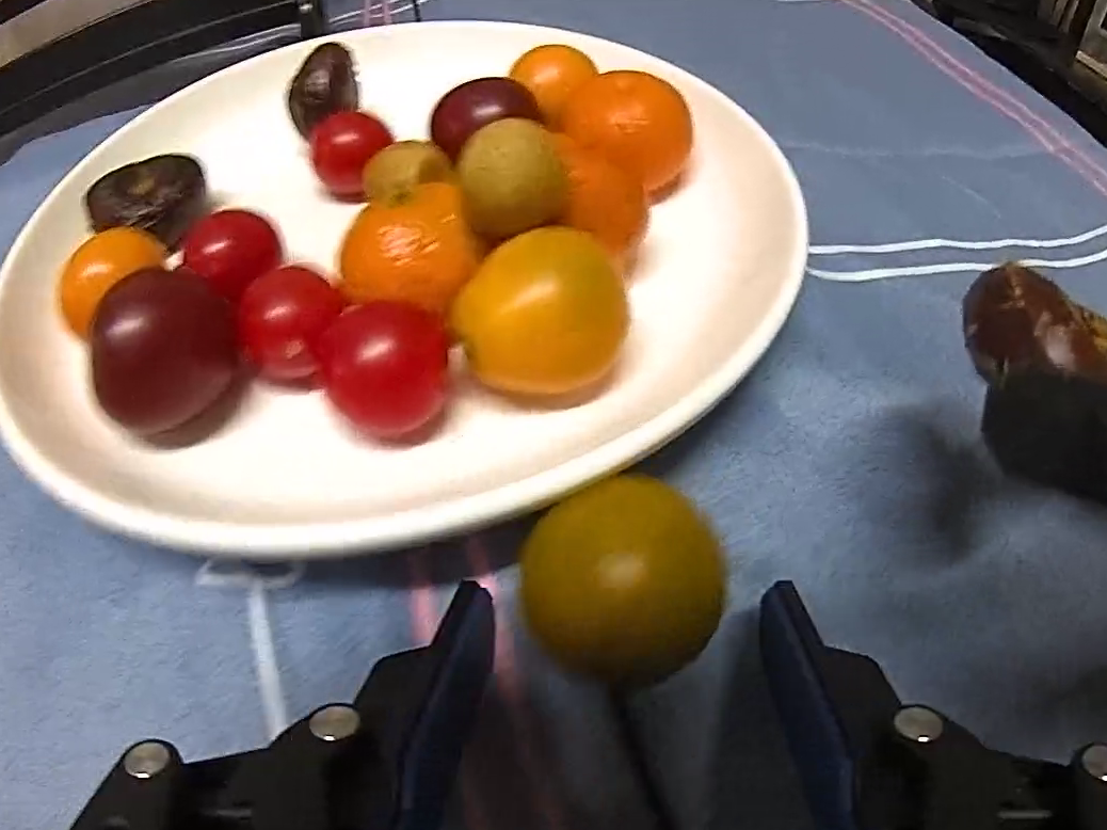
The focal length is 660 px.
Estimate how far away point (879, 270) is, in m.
0.209
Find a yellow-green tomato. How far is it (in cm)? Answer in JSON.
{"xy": [624, 578], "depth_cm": 9.9}
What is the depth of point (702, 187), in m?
0.211
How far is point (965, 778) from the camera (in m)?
0.064
